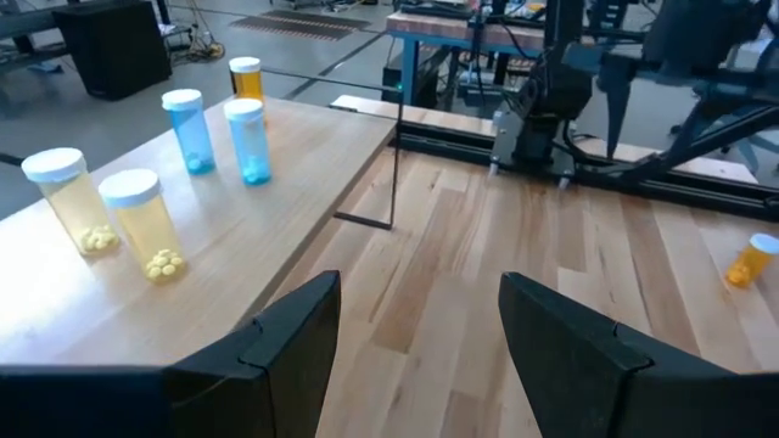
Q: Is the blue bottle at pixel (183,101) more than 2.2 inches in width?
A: No
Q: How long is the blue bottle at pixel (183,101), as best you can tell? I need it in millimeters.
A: ~64 millimeters
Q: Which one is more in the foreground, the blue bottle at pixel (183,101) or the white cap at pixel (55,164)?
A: The white cap
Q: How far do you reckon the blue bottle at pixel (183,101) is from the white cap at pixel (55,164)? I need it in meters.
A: ~0.100 meters
